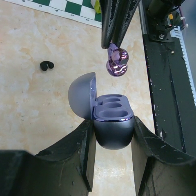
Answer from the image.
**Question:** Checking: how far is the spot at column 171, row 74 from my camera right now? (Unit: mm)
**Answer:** 438 mm

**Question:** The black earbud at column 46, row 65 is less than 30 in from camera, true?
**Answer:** yes

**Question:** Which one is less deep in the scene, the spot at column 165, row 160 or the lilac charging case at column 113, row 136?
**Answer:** the spot at column 165, row 160

